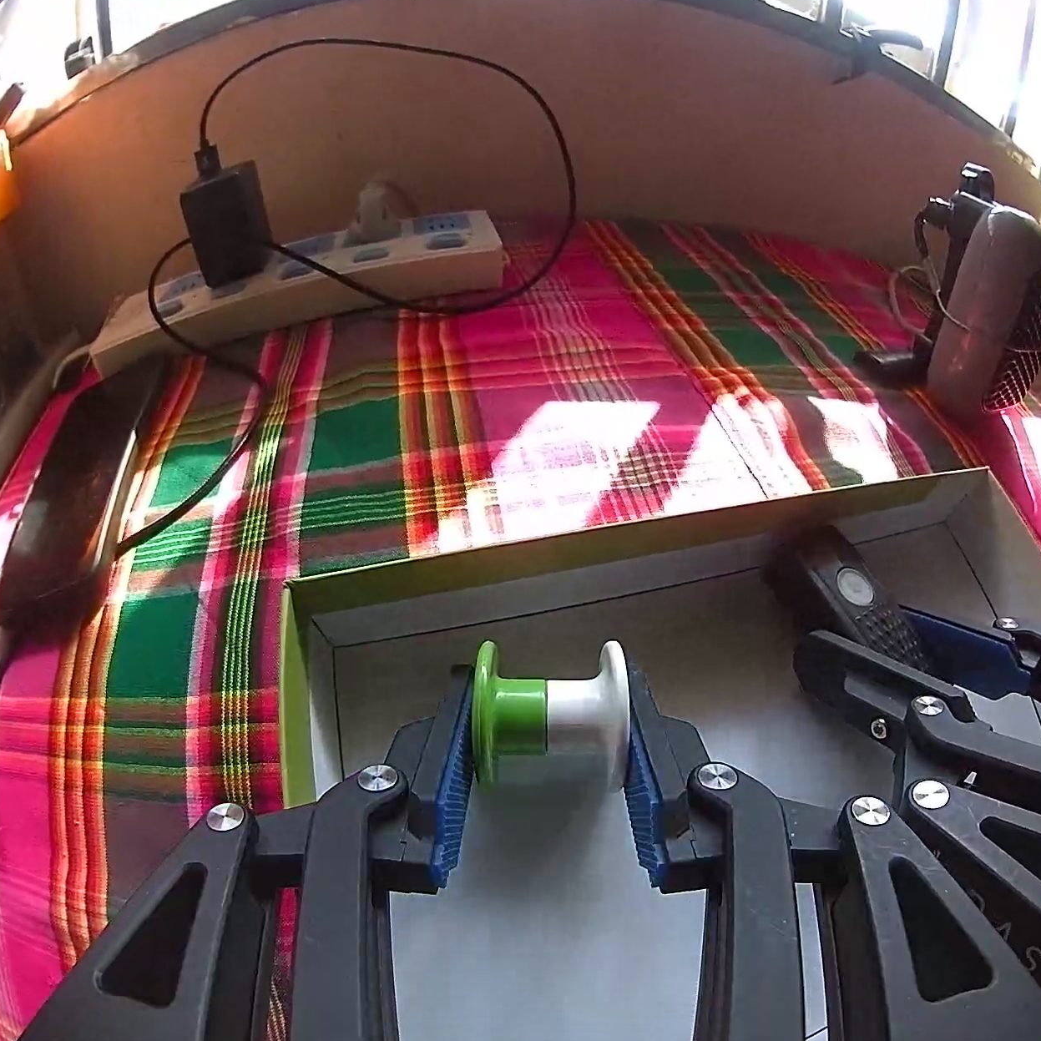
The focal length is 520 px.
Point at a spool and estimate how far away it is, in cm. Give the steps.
Pixel: (523, 717)
Opposite edges: (471, 714), (629, 715)
Apparent size = √((629 − 471)² + (715 − 714)²) = 158 px
Physical size ≈ 3.1 cm
Distance = focal length × physical size ÷ apparent size = 520 × 3.1 ÷ 158 = 10.2 cm
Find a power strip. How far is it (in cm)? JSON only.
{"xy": [439, 254], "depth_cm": 23.3}
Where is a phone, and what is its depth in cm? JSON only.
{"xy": [824, 581], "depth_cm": 12.6}
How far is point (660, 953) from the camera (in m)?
0.092
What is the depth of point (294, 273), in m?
0.226
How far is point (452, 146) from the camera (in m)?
0.274
